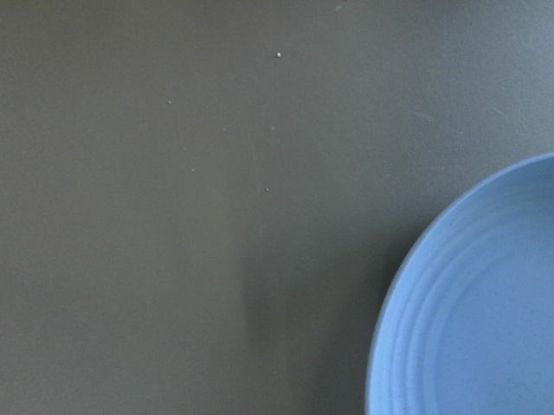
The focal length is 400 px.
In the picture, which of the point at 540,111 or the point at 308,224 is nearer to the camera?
the point at 308,224

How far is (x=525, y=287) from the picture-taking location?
0.212m

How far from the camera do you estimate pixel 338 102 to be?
21.0cm

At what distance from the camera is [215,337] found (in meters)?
0.193

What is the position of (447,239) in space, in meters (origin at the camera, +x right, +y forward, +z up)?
(0.085, 0.201, -0.015)

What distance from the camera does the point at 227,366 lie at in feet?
0.631

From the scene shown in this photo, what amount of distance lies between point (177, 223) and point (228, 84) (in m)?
0.075

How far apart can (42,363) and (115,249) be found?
0.197 ft

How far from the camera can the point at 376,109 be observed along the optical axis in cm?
21.2

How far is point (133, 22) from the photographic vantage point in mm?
200

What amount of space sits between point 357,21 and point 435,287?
14.6cm

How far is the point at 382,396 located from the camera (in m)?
0.188

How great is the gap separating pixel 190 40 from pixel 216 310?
0.135 m

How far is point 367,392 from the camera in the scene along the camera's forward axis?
181 millimetres

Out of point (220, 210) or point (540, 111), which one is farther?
point (540, 111)

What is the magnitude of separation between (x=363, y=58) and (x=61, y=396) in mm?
221

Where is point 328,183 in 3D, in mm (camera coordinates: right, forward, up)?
(26, 206, 13)

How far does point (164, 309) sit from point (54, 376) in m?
0.056

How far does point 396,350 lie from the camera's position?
7.66 inches

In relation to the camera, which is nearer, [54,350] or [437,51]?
[54,350]

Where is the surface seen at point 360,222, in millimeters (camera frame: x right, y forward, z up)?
(43, 207, -7)
